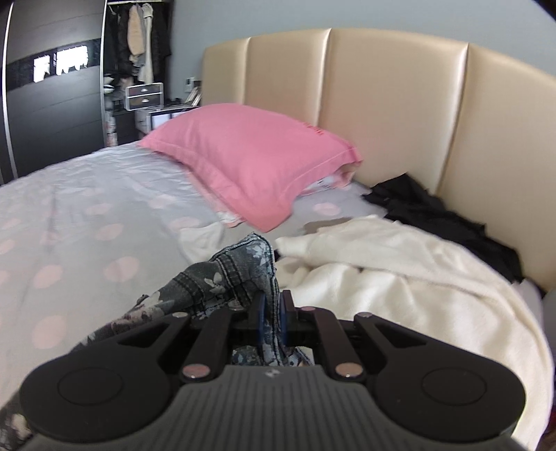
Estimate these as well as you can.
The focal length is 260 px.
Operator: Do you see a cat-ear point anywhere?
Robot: No
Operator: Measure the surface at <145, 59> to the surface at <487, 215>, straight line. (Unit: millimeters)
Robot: Close to 2410 mm.
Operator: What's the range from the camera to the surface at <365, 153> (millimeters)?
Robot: Somewhere near 725 mm.
